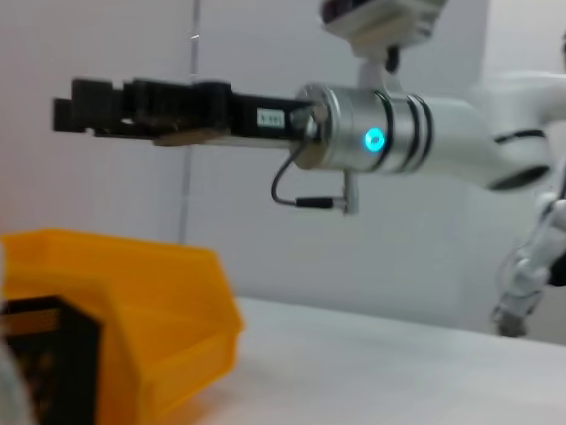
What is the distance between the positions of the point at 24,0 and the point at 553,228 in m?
1.60

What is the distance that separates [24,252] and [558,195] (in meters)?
1.79

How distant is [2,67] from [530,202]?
2.16m

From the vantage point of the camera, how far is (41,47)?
0.60 meters

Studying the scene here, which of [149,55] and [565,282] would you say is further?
[565,282]

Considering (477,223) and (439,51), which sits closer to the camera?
(439,51)

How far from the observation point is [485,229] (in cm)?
240.0

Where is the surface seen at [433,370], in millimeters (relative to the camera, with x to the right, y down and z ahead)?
(154, 161, 624)

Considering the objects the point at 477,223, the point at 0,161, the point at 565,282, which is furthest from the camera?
the point at 477,223

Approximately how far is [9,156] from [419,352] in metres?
0.47

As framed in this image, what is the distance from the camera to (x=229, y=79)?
0.86 meters

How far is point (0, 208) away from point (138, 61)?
0.27 m

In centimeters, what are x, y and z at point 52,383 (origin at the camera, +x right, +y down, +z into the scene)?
(-12.2, 9.1, 32.8)

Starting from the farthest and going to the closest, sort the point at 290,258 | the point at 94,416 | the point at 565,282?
the point at 565,282 → the point at 290,258 → the point at 94,416

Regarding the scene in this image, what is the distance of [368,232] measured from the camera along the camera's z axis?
826 mm

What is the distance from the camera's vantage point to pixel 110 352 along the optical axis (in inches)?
15.68

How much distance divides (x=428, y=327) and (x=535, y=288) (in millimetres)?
1216

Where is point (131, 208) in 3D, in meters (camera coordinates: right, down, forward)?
(-0.192, -0.006, 0.771)

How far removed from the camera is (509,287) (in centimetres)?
188.9

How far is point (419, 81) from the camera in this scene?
0.79 m

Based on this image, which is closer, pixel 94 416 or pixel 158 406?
pixel 94 416

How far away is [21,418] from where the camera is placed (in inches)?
7.42

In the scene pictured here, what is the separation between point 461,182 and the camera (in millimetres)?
790
